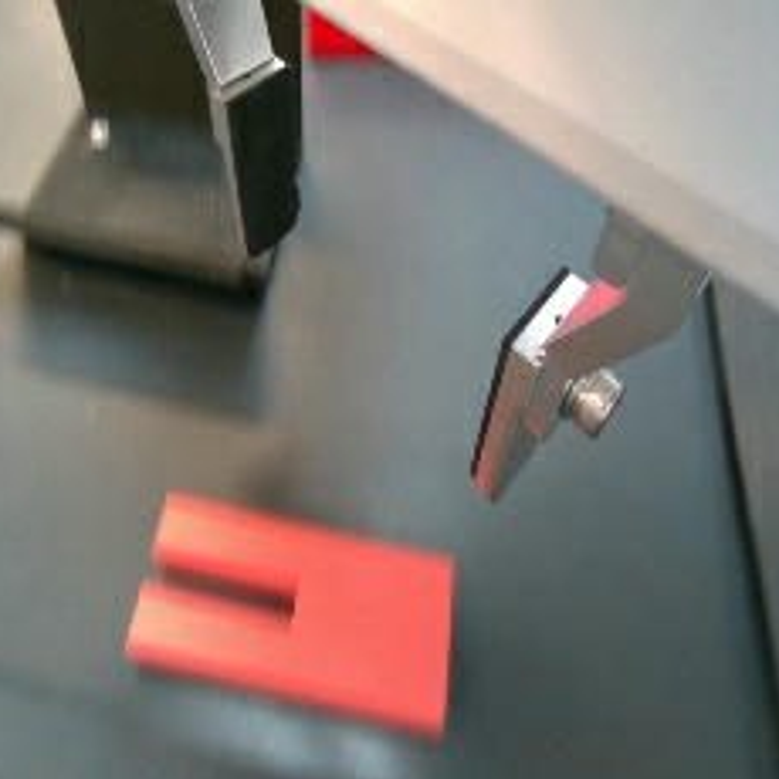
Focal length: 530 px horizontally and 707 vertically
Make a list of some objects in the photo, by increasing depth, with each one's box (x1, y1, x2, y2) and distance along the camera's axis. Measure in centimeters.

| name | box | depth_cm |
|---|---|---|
| red object | [125, 494, 454, 738] | 16.9 |
| red object | [308, 14, 376, 58] | 31.0 |

